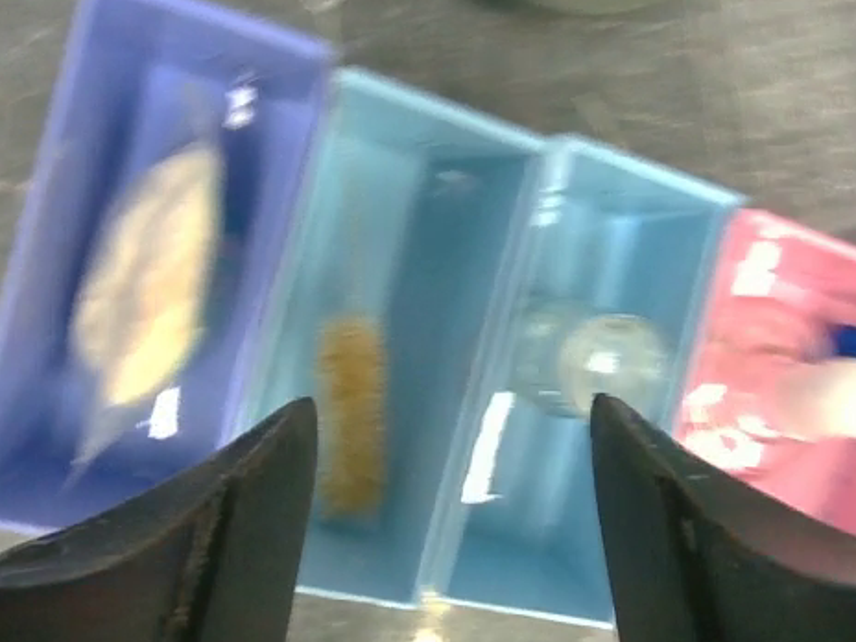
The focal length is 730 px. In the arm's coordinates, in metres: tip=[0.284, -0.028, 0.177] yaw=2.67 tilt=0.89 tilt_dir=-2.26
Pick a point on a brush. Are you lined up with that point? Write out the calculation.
Brush: pixel (353, 356)
Spot straight below the gripper: (370, 365)
Error right in the image ≈ -0.006 m
Error up in the image ≈ 0.003 m
Image right, in the arm's axes = (cos(yaw), sin(yaw)) = (cos(2.67), sin(2.67)) = (-0.891, 0.454)
Image up, in the arm's axes = (-sin(yaw), cos(yaw)) = (-0.454, -0.891)
Move = error right × image right + error up × image up = -0.006 × (-0.891, 0.454) + 0.003 × (-0.454, -0.891) = (0.004, -0.005) m
Goal = tip + move = (0.284, -0.028) + (0.004, -0.005) = (0.288, -0.033) m
Distance to move = √(0.004² + (-0.005)²) = 0.006 m
Lined up (within 0.02 m)? 0.006 < 0.02, so yes
